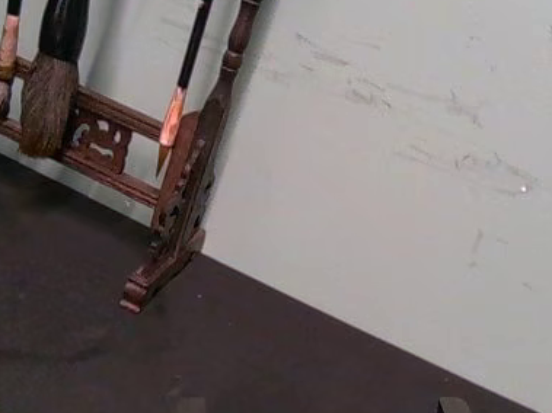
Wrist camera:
The spot at pixel column 309, row 185 is how far from the camera? 40.0 cm from the camera.
From the camera, how far is the spot at pixel column 277, row 172? It's about 40.5 cm away.
How much extra distance from the camera does the spot at pixel column 332, row 325 have compared with the spot at pixel column 407, row 409? The gap is 5.8 cm.
So how far is the spot at pixel column 407, row 409 from the spot at pixel column 309, row 185? 16.2 cm
Less than 71 cm between the lens and the spot at pixel column 447, row 117? Yes.
Estimate the distance from the camera to the spot at pixel column 213, row 13. Maybe 38.5 cm.
Let me know the depth of the spot at pixel column 169, row 141. The depth is 35.4 cm.
